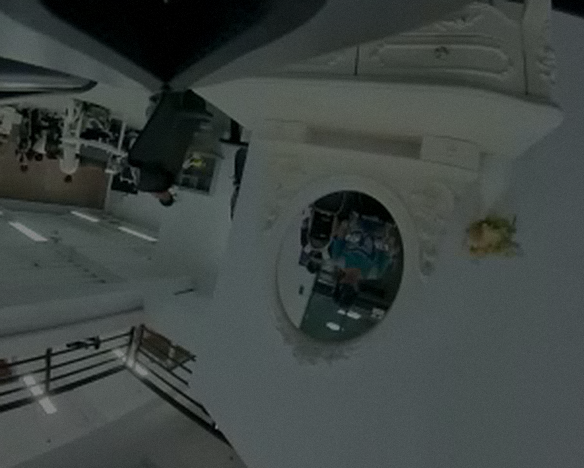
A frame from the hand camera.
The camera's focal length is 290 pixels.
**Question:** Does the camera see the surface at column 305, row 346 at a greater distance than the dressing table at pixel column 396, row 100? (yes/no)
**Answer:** yes

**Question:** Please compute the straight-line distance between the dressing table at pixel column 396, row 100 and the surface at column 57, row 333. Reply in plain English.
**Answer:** The direct distance between the dressing table at pixel column 396, row 100 and the surface at column 57, row 333 works out to 2985 mm.

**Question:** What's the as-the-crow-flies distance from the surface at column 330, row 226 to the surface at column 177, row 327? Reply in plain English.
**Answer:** The segment joining the surface at column 330, row 226 and the surface at column 177, row 327 has a length of 2596 mm.

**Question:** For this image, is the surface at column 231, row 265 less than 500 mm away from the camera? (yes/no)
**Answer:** no

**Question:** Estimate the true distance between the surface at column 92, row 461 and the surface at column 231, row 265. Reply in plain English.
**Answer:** The Euclidean distance from the surface at column 92, row 461 to the surface at column 231, row 265 measures 4195 mm.

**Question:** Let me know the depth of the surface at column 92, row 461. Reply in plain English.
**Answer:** The z-distance from the camera to the surface at column 92, row 461 is 2842 mm.

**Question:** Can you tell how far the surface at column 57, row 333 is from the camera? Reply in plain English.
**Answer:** The surface at column 57, row 333 is at a depth of 2026 mm.

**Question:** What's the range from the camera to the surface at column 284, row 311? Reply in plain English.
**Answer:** From where the picture was taken, the surface at column 284, row 311 is about 1165 mm away.

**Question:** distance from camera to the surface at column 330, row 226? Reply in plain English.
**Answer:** The z-distance from the camera to the surface at column 330, row 226 is 1142 mm.

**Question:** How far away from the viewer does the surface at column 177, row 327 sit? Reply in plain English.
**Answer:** The surface at column 177, row 327 lies at roughly 3049 mm from the camera.

